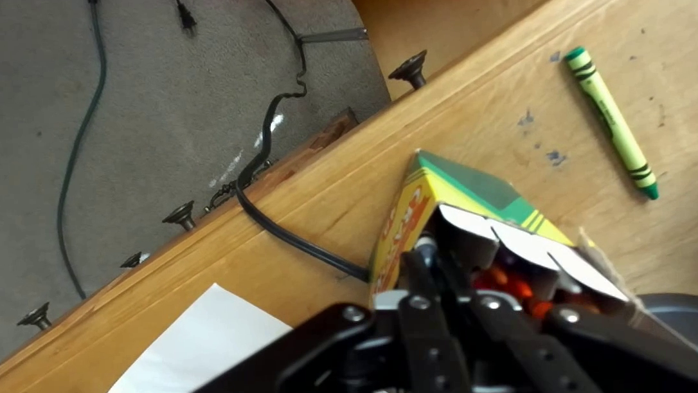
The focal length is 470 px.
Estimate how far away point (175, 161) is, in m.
1.06
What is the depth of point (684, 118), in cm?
23.5
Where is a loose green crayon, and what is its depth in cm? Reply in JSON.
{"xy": [611, 123], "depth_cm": 23.2}
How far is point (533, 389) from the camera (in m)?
0.09
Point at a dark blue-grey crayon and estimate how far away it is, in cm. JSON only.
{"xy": [425, 245], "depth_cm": 17.1}
